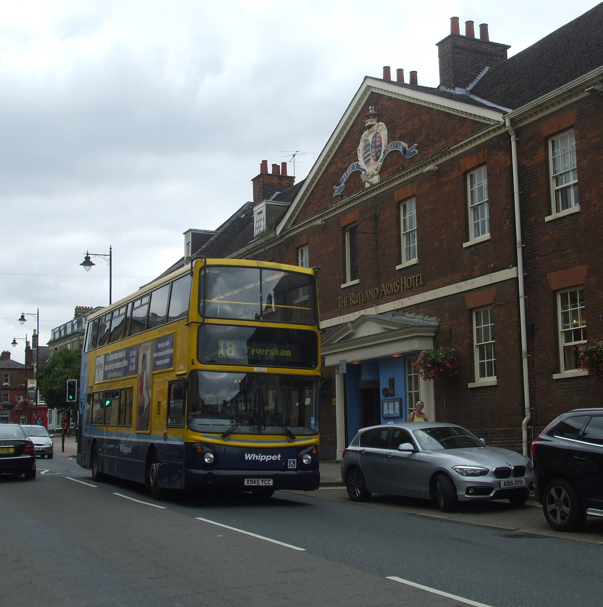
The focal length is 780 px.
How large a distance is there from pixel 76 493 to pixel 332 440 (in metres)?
10.7

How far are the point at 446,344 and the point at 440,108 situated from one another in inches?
247

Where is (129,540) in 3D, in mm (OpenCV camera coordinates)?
(-2141, 2951, 9703)

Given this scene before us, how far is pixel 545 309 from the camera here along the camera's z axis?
56.4ft

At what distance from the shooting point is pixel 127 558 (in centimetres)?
846

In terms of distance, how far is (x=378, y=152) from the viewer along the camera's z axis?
2353 centimetres

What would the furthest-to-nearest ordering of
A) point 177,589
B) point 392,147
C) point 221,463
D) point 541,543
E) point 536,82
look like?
point 392,147 → point 536,82 → point 221,463 → point 541,543 → point 177,589

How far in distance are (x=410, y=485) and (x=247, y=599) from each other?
740cm

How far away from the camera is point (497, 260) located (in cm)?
1856

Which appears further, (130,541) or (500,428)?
(500,428)

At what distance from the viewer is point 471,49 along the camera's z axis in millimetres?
23031

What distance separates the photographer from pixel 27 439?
20.4 m

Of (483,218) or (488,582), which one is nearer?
(488,582)

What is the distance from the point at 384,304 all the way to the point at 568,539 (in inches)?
524

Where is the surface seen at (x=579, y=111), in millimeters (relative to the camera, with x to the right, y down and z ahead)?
(5922, -4081, 16609)

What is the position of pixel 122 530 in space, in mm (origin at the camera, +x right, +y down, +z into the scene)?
(-2443, 3097, 10633)

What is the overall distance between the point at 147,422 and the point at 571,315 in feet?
30.2

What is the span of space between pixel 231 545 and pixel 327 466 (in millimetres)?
15034

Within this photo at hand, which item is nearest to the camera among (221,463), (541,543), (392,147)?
(541,543)

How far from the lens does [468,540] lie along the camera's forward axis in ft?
32.0

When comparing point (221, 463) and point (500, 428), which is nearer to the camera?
point (221, 463)

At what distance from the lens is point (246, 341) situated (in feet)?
44.6

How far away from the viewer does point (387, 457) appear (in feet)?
46.3
